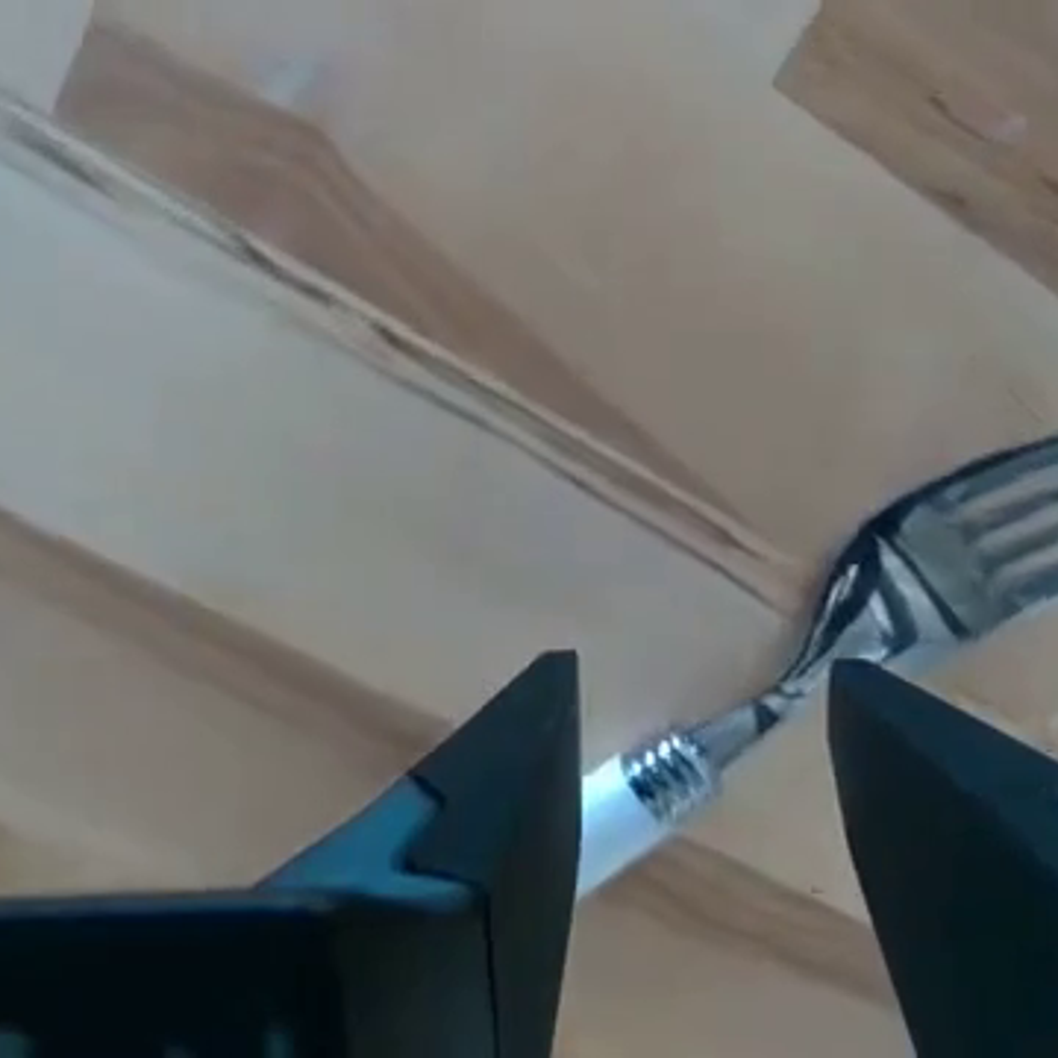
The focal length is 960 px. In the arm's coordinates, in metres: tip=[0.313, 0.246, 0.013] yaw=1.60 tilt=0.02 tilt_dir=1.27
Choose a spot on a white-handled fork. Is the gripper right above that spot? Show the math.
White-handled fork: pixel (933, 601)
Going straight down, the gripper lands at: (718, 625)
Gap right in the image: about 0.028 m
Gap up in the image: about 0.002 m
Image right, in the arm's axes = (cos(yaw), sin(yaw)) = (cos(1.60), sin(1.60)) = (-0.029, 1.000)
Image up, in the arm's axes = (-sin(yaw), cos(yaw)) = (-1.000, -0.029)
Move = gap right * image right + gap up * image up = 0.028 * (-0.029, 1.000) + 0.002 * (-1.000, -0.029) = (-0.003, 0.028) m
Target = tip + move = (0.313, 0.246) + (-0.003, 0.028) = (0.310, 0.274) m
Distance to move = sqrt((-0.003)^2 + 0.028^2) = 0.028 m
Lined up (within 0.02 m)? 0.028 >= 0.02, so no
